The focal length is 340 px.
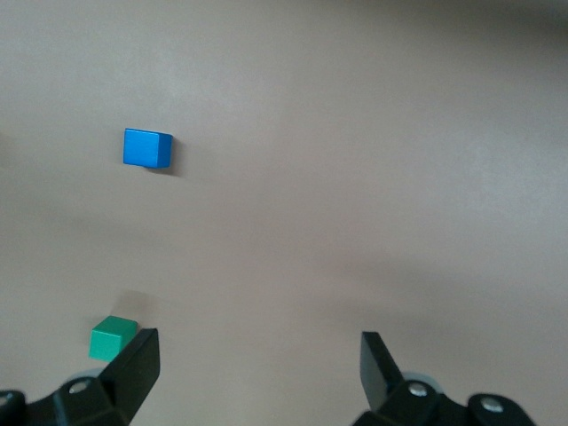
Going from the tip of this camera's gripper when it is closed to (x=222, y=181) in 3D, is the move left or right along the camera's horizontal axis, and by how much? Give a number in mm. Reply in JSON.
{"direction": "left", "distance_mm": 87}

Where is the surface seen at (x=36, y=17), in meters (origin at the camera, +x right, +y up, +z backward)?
(-0.365, 0.289, -0.499)

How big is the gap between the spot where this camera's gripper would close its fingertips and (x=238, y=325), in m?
0.425

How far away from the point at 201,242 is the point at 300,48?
0.328 metres

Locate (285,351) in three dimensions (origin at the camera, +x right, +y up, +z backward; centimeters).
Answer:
(-0.2, -22.7, -56.8)

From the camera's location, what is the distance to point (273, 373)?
57.6 cm

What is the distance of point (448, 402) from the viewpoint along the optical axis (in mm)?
106

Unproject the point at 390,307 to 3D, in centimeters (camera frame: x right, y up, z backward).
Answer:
(16.8, -15.0, -55.0)

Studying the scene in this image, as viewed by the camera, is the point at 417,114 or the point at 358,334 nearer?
the point at 417,114

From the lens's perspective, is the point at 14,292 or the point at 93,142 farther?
the point at 14,292

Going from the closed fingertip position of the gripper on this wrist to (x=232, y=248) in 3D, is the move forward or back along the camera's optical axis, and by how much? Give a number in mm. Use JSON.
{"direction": "forward", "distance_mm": 381}

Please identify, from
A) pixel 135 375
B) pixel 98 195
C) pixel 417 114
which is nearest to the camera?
pixel 135 375

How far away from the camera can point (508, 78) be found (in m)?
0.489

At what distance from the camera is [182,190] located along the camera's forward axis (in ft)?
1.747

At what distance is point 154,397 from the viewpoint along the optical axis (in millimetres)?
591

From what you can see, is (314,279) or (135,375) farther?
(314,279)

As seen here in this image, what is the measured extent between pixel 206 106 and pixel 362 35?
249 mm

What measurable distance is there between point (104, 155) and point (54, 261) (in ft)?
0.647

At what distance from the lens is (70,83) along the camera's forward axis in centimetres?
51.3

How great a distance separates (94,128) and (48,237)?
195 mm

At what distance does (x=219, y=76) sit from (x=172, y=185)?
0.587ft

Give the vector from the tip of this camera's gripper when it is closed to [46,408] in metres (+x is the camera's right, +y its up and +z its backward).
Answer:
(-0.061, 0.001, 0.061)

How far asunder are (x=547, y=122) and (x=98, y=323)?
770mm

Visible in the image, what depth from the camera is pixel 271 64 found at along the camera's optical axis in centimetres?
49.8

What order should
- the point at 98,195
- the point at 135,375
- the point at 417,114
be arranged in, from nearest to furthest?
1. the point at 135,375
2. the point at 417,114
3. the point at 98,195

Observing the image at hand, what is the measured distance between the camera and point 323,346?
1.853 ft

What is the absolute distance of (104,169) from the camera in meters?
0.532
